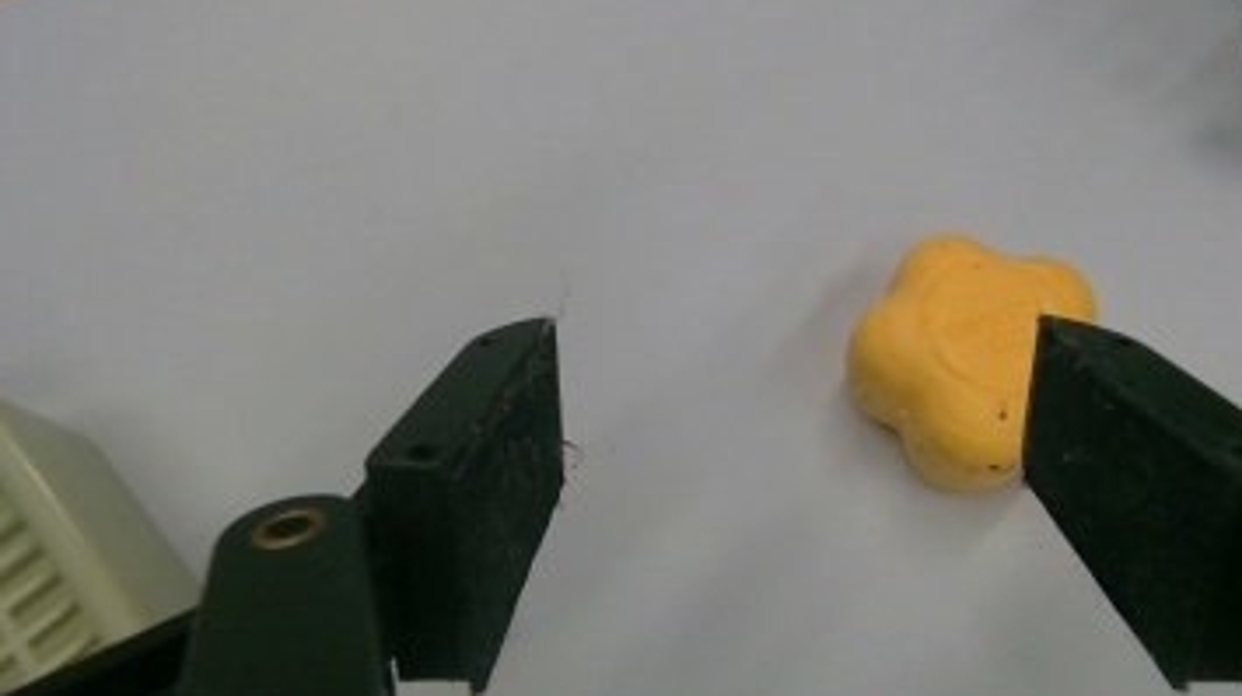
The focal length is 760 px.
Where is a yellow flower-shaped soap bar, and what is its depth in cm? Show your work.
Location: (946, 334)
Edges: (908, 455), (1007, 258)
Size in pixels = sqrt((1007 - 908)**2 + (455 - 258)**2) = 220 px
Physical size ~ 5.5 cm
Depth = focal length * physical size / size in pixels = 760 * 5.5 / 220 = 19.0 cm
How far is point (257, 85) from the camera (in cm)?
27.2
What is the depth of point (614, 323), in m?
0.220
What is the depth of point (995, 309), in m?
0.181
